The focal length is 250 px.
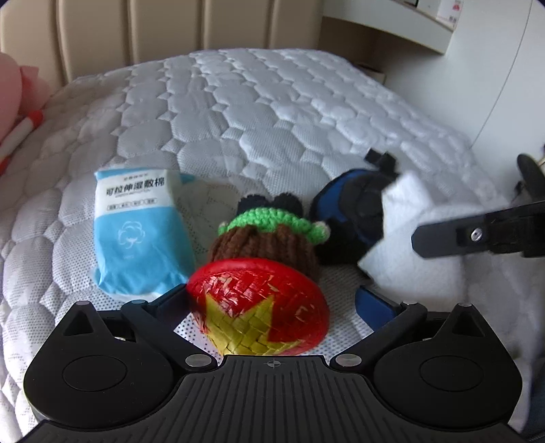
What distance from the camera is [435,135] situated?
1.170 ft

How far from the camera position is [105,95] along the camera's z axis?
1.092 ft

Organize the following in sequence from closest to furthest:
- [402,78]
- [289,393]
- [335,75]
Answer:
[289,393] < [335,75] < [402,78]

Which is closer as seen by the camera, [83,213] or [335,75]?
[83,213]

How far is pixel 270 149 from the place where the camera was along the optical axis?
0.885 ft

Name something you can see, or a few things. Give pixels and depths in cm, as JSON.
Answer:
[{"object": "dark blue rounded pouch", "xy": [347, 211], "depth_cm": 20.3}, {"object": "yellow star", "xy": [259, 307], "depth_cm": 10.5}, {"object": "white quilted bed", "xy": [273, 112], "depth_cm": 32.4}]

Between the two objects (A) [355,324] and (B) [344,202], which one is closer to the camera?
(A) [355,324]

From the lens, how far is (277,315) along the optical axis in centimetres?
10.4

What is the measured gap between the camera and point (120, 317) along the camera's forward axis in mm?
80

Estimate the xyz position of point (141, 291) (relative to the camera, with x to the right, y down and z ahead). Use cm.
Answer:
(-8.0, 4.0, 13.8)

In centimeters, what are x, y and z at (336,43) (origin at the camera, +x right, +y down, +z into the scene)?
(37.6, -108.3, 120.5)

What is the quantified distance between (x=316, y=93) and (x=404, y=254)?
0.344m

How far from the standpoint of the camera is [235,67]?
17.09 inches

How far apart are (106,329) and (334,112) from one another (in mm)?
376

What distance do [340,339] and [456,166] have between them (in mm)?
332

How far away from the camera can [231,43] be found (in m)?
0.533

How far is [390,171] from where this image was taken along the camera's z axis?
0.251m

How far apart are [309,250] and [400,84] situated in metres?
1.639
